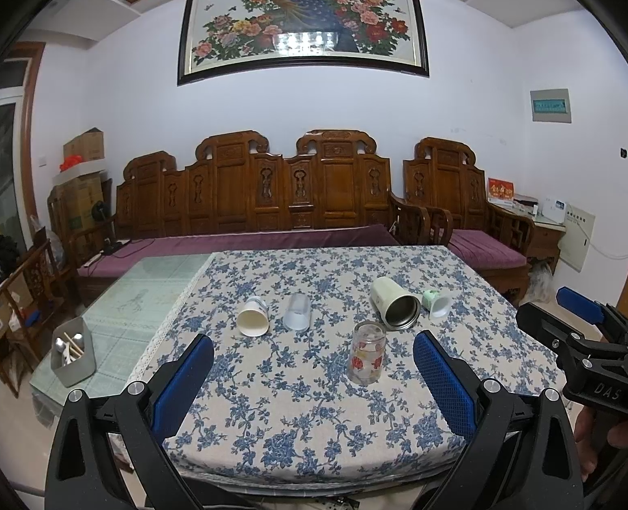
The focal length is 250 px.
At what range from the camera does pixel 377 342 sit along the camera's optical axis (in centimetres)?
37.0

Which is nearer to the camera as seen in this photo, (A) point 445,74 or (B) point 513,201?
(A) point 445,74

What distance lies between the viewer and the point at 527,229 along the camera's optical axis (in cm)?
113.4

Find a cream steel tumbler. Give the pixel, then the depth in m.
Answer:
(395,302), 0.538 m

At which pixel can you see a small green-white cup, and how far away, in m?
[436, 302], 0.546 m

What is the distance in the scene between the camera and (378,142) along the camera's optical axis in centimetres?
154.3

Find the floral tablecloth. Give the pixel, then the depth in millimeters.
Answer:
(315, 415), 339 millimeters

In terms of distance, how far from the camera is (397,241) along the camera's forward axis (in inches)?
55.14

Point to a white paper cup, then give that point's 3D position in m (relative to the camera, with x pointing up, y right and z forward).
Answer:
(254, 316), at (-0.132, -0.128, 0.513)

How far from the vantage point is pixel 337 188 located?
62.22 inches

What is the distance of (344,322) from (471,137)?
5.934ft

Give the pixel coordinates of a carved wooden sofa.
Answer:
[254, 200]

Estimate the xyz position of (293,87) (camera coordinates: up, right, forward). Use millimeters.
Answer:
(1134, -139, 1402)

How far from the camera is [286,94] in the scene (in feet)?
4.67

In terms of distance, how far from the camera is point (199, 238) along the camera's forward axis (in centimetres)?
150.9

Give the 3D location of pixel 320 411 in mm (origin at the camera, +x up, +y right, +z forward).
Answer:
(-251, 11, 343)

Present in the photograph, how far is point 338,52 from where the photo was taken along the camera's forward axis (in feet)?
4.26

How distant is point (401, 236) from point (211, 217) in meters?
1.24

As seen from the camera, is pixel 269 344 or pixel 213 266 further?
pixel 213 266

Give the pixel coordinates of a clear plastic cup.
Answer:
[297, 311]

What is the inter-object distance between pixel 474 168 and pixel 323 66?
52.15 inches

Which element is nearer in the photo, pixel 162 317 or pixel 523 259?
pixel 162 317

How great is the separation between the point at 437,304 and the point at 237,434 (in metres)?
0.52
